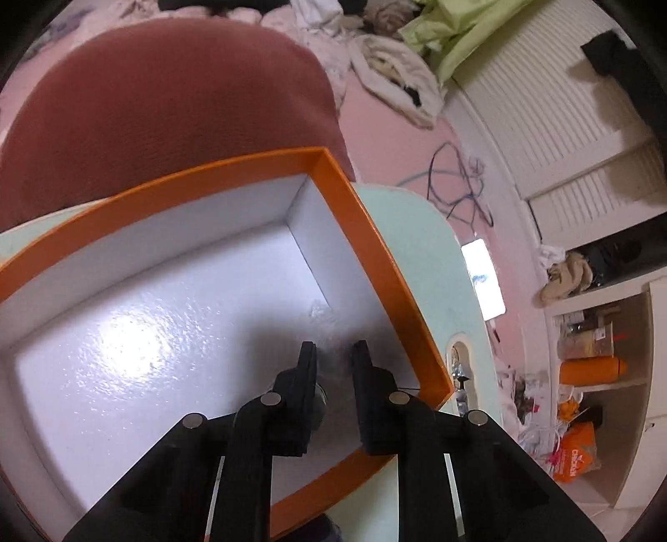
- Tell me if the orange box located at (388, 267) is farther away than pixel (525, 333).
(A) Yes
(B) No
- B
